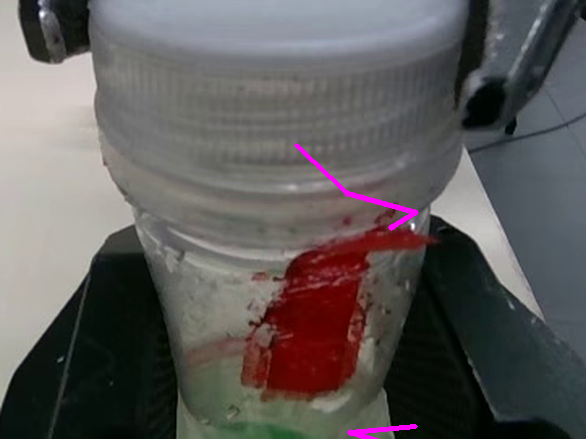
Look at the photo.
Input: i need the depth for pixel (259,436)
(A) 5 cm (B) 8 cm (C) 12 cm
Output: B
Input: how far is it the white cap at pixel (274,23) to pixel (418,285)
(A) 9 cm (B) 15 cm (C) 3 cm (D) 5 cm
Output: C
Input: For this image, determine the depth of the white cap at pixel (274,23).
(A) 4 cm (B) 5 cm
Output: B
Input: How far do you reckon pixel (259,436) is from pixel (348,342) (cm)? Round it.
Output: 2 cm
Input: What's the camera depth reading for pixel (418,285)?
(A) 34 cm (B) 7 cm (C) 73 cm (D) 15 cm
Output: B
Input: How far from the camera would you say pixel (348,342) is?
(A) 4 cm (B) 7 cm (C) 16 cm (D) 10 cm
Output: B
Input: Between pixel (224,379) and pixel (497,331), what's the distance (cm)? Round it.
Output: 3 cm
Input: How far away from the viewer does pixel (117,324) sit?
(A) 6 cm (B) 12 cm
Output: A
